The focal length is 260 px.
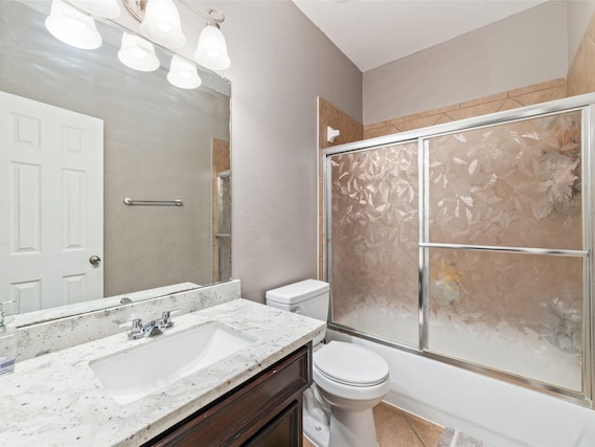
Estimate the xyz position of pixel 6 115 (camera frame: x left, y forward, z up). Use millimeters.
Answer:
(834, 780, 309)

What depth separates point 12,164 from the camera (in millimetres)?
789

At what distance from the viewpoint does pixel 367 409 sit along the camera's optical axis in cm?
132

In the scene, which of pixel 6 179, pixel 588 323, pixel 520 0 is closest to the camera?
pixel 6 179

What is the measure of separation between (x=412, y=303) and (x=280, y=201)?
1.09 m

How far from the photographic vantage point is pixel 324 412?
5.15ft

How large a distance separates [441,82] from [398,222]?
4.38ft

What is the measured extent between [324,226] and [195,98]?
1.24 meters

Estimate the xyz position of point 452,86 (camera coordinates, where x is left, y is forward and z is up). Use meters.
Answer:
(-1.26, 2.12, 1.11)

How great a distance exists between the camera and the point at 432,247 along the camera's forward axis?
1611 millimetres

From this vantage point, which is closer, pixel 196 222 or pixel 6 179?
pixel 6 179

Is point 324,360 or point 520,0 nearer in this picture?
point 324,360

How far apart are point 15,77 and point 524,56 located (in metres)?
2.74

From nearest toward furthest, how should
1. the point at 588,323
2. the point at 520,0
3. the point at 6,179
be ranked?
the point at 6,179, the point at 588,323, the point at 520,0

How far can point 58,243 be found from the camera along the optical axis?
0.86 metres

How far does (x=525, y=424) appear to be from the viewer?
1.31 meters

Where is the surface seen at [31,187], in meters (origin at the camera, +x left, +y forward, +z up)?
(0.79, 0.81, 0.11)

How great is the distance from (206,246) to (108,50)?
83 cm

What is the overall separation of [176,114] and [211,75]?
0.93 feet

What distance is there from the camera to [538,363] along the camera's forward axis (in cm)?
133

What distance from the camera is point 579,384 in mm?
1217

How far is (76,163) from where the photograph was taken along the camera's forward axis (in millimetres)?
899

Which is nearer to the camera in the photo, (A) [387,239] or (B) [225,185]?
(B) [225,185]
